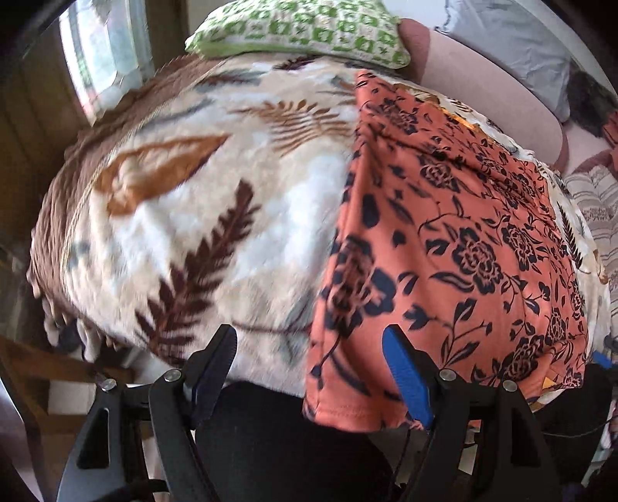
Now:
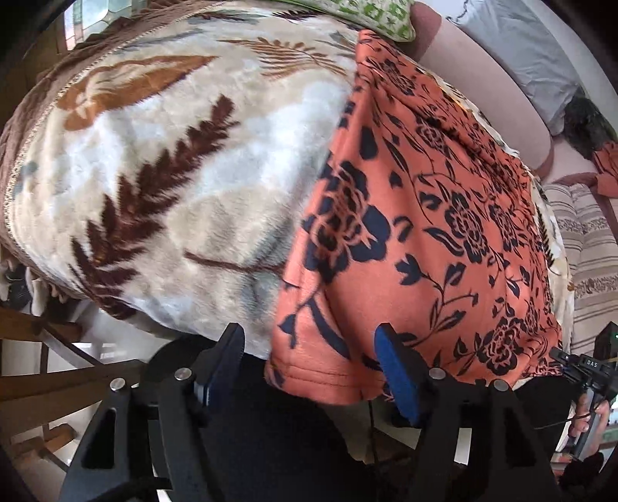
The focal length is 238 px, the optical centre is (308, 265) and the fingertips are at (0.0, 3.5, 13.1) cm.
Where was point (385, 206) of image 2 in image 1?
[390, 266]
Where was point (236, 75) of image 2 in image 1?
[250, 154]
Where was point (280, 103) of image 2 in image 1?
[291, 182]
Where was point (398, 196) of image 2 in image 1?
[402, 253]
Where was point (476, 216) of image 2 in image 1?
[487, 246]
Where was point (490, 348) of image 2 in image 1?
[511, 369]
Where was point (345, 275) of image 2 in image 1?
[360, 329]
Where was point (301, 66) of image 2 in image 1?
[306, 135]
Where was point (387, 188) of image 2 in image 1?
[391, 249]
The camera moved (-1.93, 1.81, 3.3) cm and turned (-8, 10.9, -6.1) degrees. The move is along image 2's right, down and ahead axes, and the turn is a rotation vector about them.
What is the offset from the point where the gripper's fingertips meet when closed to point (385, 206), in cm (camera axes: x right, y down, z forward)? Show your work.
In image 1: (390, 266)
Lens distortion: small
With the camera's turn undone = (390, 266) rotated by (8, -10.9, 6.1) degrees = (344, 239)
Shift in x = 344 − 385 = -41 px
Pixels from centre = 344 − 308 = 36 px
Depth = (focal length × move right − pixels from centre × move ahead) / shift = (238 × (-1.93) − 36 × 3.3) / (-41) = (-459.34 − 118.8) / (-41) = -578.14 / (-41) = 14.1 cm
Right of the camera ≈ 4.9 cm
Down from the camera ≈ -3.7 cm
From the fingertips = (right, down, depth) − fingertips = (4.9, -3.7, 14.1) − (0.0, 3.5, 13.1) = (4.9, -7.2, 1.0) cm
If I closed now, would that point be between the fingertips? no
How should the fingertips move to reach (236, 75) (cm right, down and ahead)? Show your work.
In image 1: (250, 154)
Lens distortion: too large to triangulate
Depth ≈ 14.6 cm
Right of the camera ≈ -6.1 cm
Down from the camera ≈ -16.2 cm
From the fingertips = (right, down, depth) − fingertips = (-6.1, -16.2, 14.6) − (0.0, 3.5, 13.1) = (-6.1, -19.7, 1.5) cm
If I closed now, would that point be between the fingertips? no
